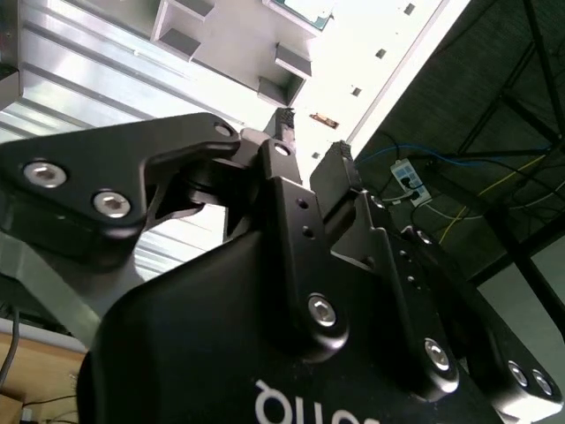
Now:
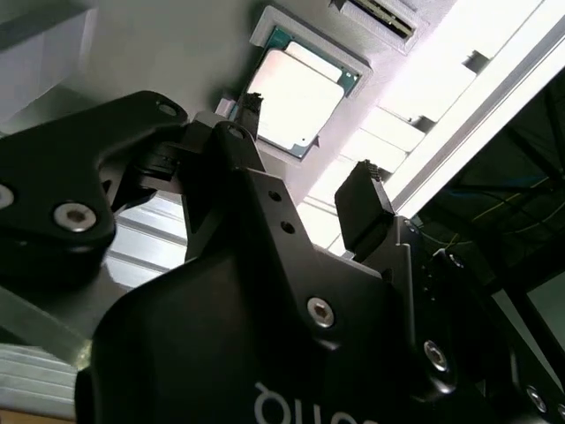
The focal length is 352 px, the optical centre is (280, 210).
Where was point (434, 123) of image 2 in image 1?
[414, 8]
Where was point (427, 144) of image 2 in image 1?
[410, 25]
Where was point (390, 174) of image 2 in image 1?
[385, 53]
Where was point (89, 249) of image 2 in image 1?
on the gripper
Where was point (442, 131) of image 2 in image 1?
[420, 14]
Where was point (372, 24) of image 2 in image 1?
out of view
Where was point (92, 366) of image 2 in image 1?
on the gripper
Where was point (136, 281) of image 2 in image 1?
hidden
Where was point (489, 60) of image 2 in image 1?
out of view
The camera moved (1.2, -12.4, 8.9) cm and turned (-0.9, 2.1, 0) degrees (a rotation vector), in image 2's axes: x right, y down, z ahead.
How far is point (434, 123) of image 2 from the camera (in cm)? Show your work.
In image 1: (414, 8)
Lens distortion: small
Without the rotation = (414, 8) rotated by (0.9, -2.1, 0) degrees = (401, 3)
Disparity in y = 3 - 123 = -120 px
Pixels from centre = 3 - 210 = -207 px
Depth = (focal length · move down - pixels from centre · move ahead) / disparity = (352 · (-12.4) - (-207) · 8.9) / (-120) = (-4364.8 - (-1842.3)) / (-120) = -2522.5 / (-120) = 21.0 cm
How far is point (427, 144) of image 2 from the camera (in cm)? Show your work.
In image 1: (410, 25)
Lens distortion: small
Without the rotation = (410, 25) rotated by (0.9, -2.1, 0) degrees = (397, 20)
Disparity in y = 20 - 144 = -124 px
Pixels from centre = 20 - 210 = -190 px
Depth = (focal length · move down - pixels from centre · move ahead) / disparity = (352 · (-12.4) - (-190) · 8.9) / (-124) = (-4364.8 - (-1691)) / (-124) = -2673.8 / (-124) = 21.6 cm
